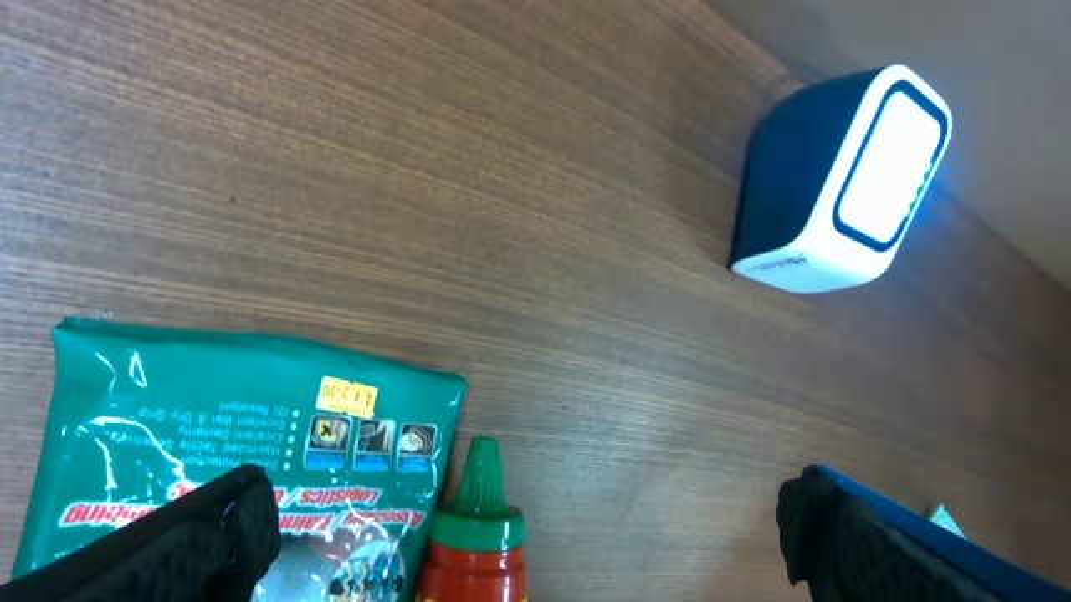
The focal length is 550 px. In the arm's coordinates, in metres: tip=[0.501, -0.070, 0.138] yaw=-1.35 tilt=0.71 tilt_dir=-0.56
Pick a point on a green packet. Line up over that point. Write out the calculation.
Green packet: pixel (184, 403)
Where the gripper would land: (357, 395)
Error right in the picture ~ -0.056 m
Error up in the picture ~ 0.001 m
Picture right, in the arm's axes = (cos(yaw), sin(yaw)) = (cos(-1.35), sin(-1.35)) = (0.219, -0.976)
Picture up, in the arm's axes = (-sin(yaw), cos(yaw)) = (0.976, 0.219)
Move = error right * picture right + error up * picture up = -0.056 * (0.219, -0.976) + 0.001 * (0.976, 0.219) = (-0.011, 0.055) m
Goal = tip + move = (0.501, -0.070) + (-0.011, 0.055) = (0.490, -0.015) m
Length of the move = sqrt((-0.011)**2 + 0.055**2) = 0.056 m
Lined up before the move (within 0.02 m)? 0.056 >= 0.02, so no
